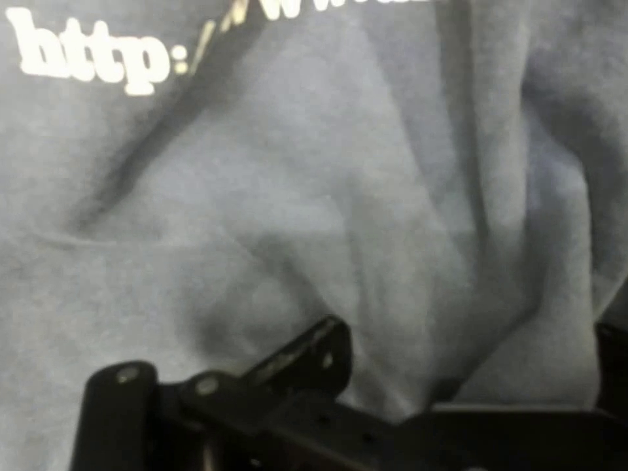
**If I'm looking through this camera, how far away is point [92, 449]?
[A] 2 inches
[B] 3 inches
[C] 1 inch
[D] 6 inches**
[B]

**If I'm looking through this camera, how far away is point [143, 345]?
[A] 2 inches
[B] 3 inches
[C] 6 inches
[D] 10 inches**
[C]

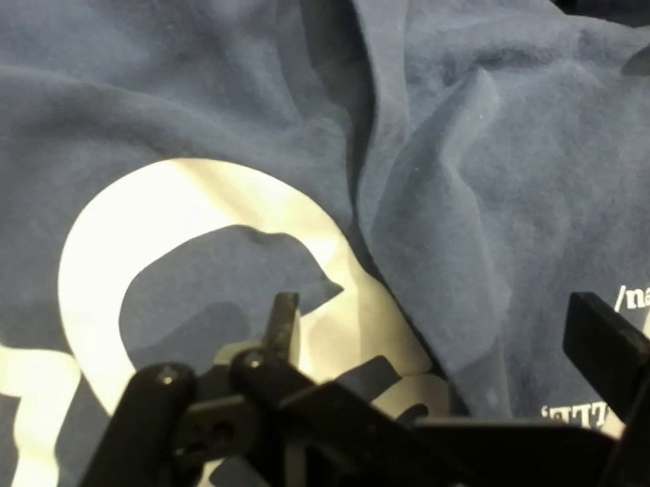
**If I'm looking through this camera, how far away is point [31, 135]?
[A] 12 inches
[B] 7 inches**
[B]

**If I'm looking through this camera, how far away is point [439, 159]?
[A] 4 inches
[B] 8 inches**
[B]

